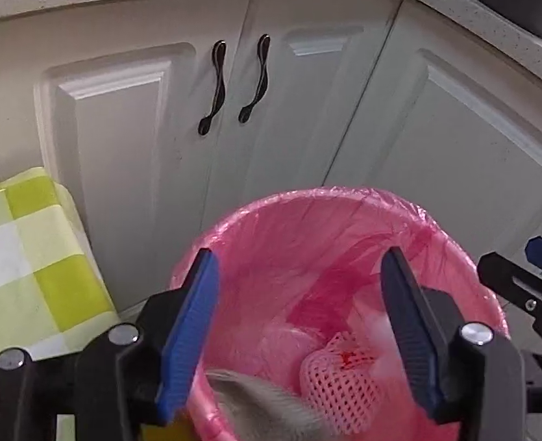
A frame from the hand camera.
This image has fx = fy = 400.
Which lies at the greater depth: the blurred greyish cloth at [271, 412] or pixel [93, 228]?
Pixel [93, 228]
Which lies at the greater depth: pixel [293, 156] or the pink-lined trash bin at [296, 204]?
Pixel [293, 156]
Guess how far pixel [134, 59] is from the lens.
35.0 cm
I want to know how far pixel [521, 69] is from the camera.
44.4 cm
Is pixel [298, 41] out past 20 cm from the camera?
Yes
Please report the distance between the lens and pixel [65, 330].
25.8 cm
